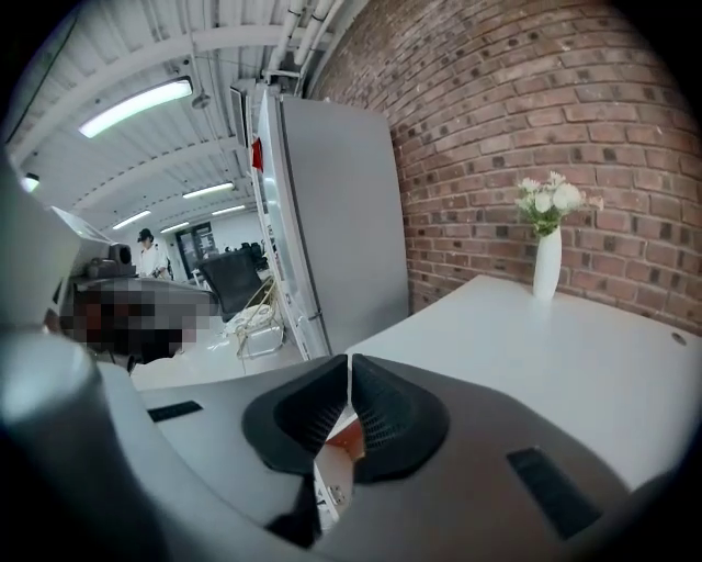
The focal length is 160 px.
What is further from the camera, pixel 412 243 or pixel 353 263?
pixel 412 243

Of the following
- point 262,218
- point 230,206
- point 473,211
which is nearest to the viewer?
point 473,211

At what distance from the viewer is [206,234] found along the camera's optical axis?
3.156 m

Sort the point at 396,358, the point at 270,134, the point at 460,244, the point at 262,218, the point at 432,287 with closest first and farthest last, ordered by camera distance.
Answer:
the point at 396,358, the point at 270,134, the point at 460,244, the point at 432,287, the point at 262,218

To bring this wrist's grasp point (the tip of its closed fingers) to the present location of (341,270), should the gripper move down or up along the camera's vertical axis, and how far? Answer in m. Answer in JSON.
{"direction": "up", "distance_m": 0.081}

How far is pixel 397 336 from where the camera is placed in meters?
0.357

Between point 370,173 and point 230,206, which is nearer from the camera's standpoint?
point 370,173

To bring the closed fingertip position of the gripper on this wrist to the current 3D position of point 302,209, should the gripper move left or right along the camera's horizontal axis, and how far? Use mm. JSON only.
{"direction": "left", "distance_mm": 161}

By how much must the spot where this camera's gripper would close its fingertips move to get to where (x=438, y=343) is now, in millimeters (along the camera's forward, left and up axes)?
(207, -189, -85)

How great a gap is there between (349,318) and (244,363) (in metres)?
1.440

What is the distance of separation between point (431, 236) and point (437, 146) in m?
0.401

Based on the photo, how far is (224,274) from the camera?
3.975ft

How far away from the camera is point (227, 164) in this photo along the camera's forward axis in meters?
2.662

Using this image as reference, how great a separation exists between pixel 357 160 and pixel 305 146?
21.2 cm

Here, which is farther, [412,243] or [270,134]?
[412,243]

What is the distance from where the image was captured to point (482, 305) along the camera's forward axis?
39.0 cm

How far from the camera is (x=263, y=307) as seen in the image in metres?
1.283

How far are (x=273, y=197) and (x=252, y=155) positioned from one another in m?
0.316

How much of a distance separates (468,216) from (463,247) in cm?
12.7

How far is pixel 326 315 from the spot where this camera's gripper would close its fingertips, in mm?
564

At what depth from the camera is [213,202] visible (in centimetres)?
308.3

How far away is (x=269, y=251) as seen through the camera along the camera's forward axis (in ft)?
3.242

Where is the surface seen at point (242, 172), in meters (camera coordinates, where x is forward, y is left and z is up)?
(3.225, 2.652, 2.559)

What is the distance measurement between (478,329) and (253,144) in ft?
3.393

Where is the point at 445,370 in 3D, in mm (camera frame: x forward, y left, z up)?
(250, -168, -166)

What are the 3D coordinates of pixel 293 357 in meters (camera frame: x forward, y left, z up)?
(1.389, 0.533, -0.730)

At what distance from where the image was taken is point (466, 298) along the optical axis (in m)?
0.445
